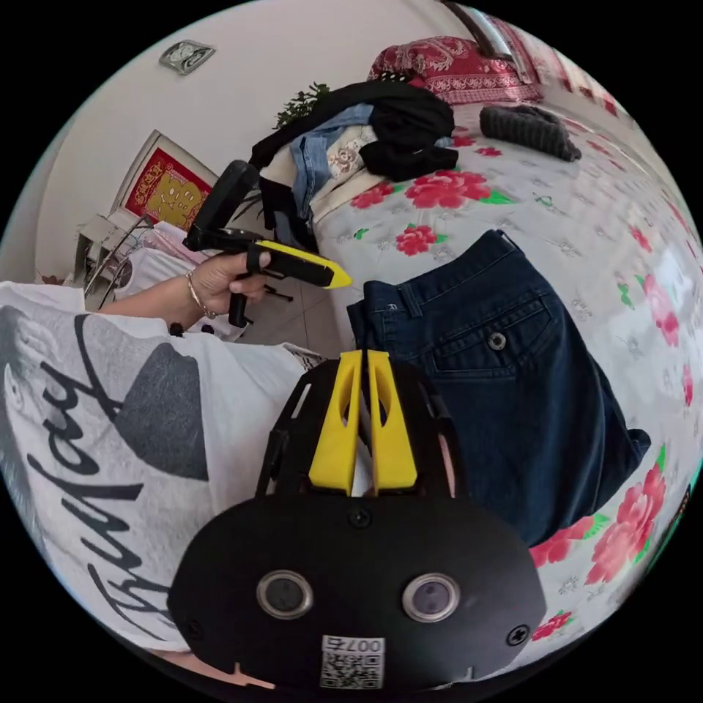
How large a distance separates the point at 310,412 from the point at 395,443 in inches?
1.40

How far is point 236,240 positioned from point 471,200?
463mm

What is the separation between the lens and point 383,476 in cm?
6.0

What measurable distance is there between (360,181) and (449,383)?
0.639 m

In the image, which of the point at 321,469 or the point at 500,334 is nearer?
the point at 321,469

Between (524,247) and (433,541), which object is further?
(524,247)

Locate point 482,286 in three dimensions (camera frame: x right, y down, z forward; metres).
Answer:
(0.181, -0.104, 0.247)

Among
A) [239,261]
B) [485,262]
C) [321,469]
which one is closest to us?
[321,469]

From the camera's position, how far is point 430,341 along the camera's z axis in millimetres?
256

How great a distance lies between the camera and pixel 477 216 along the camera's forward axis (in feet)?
1.005

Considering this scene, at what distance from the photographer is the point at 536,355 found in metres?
0.193

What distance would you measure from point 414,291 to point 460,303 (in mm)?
70

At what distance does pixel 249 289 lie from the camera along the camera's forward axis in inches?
8.39

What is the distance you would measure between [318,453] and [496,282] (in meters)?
0.308

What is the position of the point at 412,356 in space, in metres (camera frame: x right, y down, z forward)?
(0.075, -0.005, 0.259)

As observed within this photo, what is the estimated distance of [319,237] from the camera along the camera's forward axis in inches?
20.35

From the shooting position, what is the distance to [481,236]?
0.268m

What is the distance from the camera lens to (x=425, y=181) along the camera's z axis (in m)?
0.405

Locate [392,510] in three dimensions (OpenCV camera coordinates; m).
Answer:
(0.010, 0.040, 0.046)

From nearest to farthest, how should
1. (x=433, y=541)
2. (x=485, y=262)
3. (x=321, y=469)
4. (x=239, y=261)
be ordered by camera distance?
(x=433, y=541) < (x=321, y=469) < (x=239, y=261) < (x=485, y=262)

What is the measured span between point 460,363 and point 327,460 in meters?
0.221

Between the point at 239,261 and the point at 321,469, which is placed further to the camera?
the point at 239,261

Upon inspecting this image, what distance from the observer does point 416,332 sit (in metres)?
0.271
